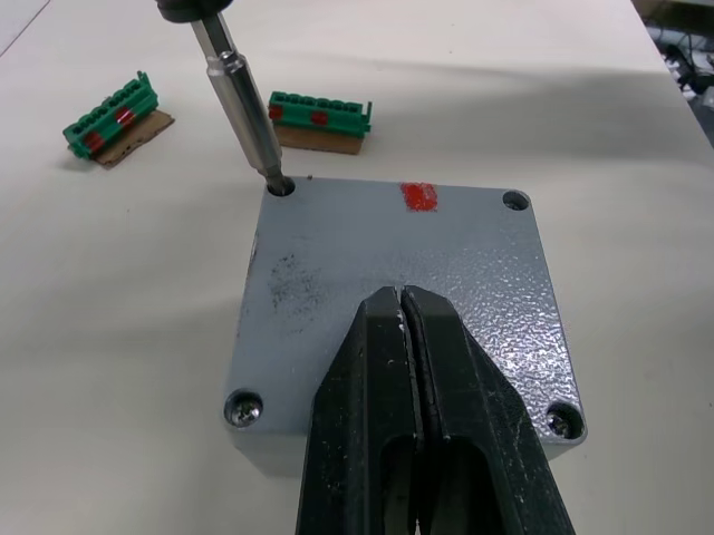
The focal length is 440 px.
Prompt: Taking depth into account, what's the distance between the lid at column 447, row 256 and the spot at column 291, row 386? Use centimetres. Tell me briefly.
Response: About 4.9 cm.

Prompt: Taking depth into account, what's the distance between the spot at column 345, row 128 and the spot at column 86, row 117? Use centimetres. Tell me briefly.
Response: About 10.8 cm.

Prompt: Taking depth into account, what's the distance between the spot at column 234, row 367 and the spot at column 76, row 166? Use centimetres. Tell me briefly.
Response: About 15.1 cm.

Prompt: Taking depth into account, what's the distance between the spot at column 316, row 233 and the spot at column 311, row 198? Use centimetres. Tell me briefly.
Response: About 1.0 cm.

